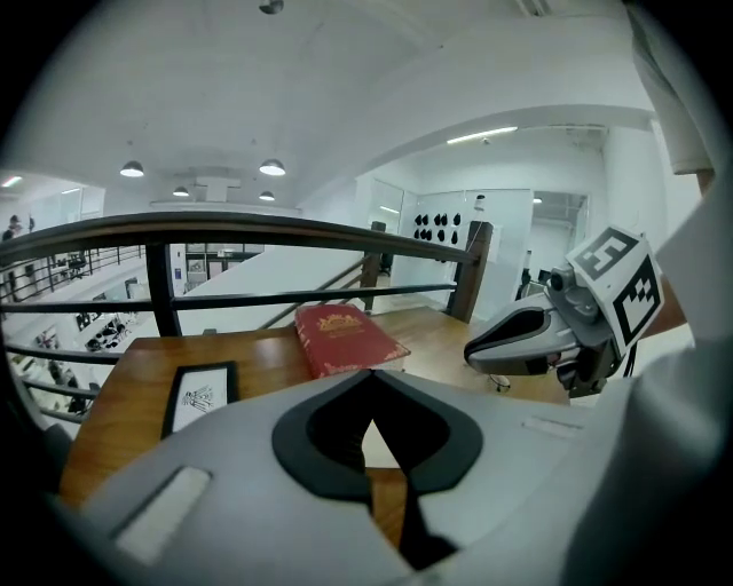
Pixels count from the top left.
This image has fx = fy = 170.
what depth is the case at pixel (380,445) at
(Unit: meters)
Answer: 0.18 m
I need the actual distance from the case at pixel (380,445) to pixel (229,159), not the on-screen one. (Unit: meters)
Answer: 5.59 m
please estimate depth for pixel (250,284)
(Unit: meters)
Answer: 1.59 m
